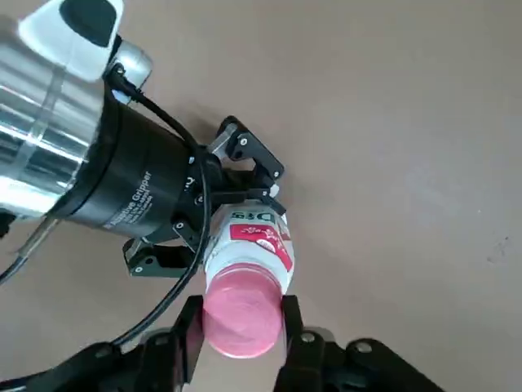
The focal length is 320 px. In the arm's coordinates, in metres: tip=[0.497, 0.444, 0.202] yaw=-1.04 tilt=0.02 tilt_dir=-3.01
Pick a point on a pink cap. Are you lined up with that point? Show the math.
Pink cap: pixel (241, 314)
Going straight down, the gripper lands at: (244, 308)
Offset right in the image ≈ -0.001 m
Offset up in the image ≈ 0.002 m
Image right, in the arm's axes = (cos(yaw), sin(yaw)) = (cos(-1.04), sin(-1.04)) = (0.506, -0.862)
Image up, in the arm's axes = (-sin(yaw), cos(yaw)) = (0.862, 0.506)
Move = offset right × image right + offset up × image up = -0.001 × (0.506, -0.862) + 0.002 × (0.862, 0.506) = (0.001, 0.002) m
Goal = tip + move = (0.497, 0.444) + (0.001, 0.002) = (0.498, 0.446) m
Length of the move = √(0.001² + 0.002²) = 0.002 m
Lined up (within 0.02 m)? 0.002 < 0.02, so yes
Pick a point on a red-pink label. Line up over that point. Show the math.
Red-pink label: pixel (265, 236)
Going straight down, the gripper lands at: (244, 308)
Offset right in the image ≈ 0.010 m
Offset up in the image ≈ 0.025 m
Image right, in the arm's axes = (cos(yaw), sin(yaw)) = (cos(-1.04), sin(-1.04)) = (0.506, -0.862)
Image up, in the arm's axes = (-sin(yaw), cos(yaw)) = (0.862, 0.506)
Move = offset right × image right + offset up × image up = 0.010 × (0.506, -0.862) + 0.025 × (0.862, 0.506) = (0.027, 0.004) m
Goal = tip + move = (0.497, 0.444) + (0.027, 0.004) = (0.524, 0.448) m
Length of the move = √(0.027² + 0.004²) = 0.027 m
Lined up already (within 0.02 m)? 0.027 ≥ 0.02, so no
